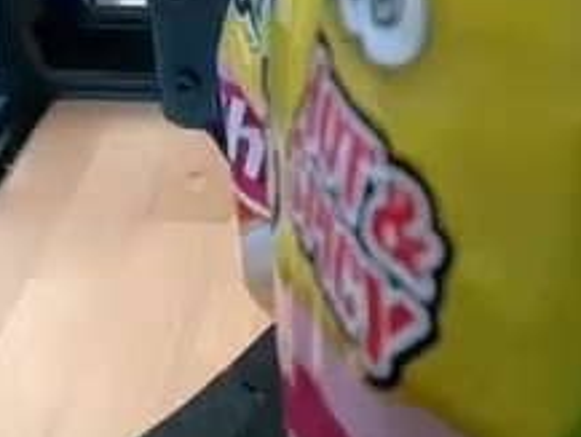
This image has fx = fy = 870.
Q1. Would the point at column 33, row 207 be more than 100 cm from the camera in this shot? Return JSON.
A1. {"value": false}

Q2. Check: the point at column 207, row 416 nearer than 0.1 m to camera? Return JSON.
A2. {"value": true}

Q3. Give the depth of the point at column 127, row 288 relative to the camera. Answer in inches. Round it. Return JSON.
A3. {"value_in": 18}

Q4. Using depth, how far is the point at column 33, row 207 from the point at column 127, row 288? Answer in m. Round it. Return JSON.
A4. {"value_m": 0.09}

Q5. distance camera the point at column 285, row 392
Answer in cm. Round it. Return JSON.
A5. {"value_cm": 7}

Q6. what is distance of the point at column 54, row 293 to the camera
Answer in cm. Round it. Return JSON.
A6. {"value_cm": 45}

